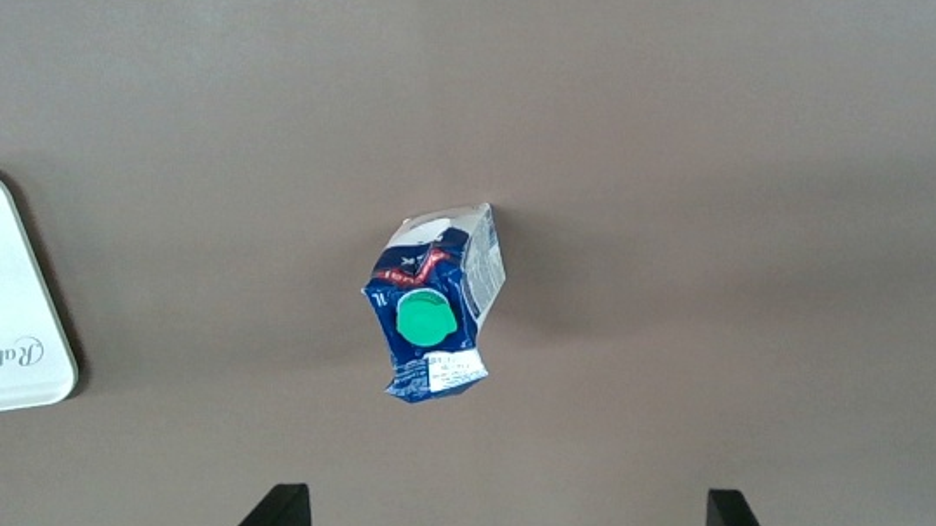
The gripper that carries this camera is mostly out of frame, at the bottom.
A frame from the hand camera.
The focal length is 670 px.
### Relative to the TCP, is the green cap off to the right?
no

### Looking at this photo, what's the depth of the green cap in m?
0.389

